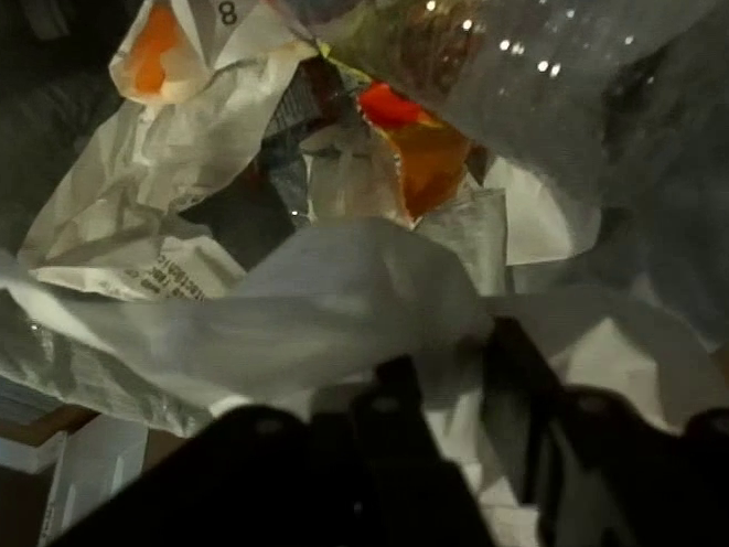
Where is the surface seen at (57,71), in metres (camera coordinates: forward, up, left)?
(0.298, 0.076, 0.116)

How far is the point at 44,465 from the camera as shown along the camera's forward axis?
10.278ft

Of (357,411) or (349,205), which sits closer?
(357,411)

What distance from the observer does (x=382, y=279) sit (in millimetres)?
167

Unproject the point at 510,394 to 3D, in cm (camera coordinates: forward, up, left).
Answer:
(15.1, -2.2, -2.6)

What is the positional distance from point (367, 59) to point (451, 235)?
0.10 metres

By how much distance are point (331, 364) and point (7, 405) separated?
3074 millimetres

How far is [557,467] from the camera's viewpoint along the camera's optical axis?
12.8 cm

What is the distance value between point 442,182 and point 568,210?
0.06m

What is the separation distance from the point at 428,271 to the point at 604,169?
0.07 m

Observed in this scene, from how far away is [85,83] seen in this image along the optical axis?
0.31 meters

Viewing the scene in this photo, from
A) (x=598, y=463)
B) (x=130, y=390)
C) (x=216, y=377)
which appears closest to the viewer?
(x=598, y=463)

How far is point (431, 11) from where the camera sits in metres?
0.20

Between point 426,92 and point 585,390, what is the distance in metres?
0.10

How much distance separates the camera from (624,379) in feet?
0.56

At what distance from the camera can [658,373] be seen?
0.17 metres

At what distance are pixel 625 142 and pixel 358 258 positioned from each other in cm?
8.4

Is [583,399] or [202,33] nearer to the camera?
[583,399]

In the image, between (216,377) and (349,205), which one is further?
(349,205)

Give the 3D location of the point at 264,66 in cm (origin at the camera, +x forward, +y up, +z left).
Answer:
(29.0, 7.4, 3.6)

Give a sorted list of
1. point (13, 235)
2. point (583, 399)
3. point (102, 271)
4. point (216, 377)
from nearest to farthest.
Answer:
point (583, 399)
point (216, 377)
point (102, 271)
point (13, 235)

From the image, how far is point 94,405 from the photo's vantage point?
0.31 metres

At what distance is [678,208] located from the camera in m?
0.28
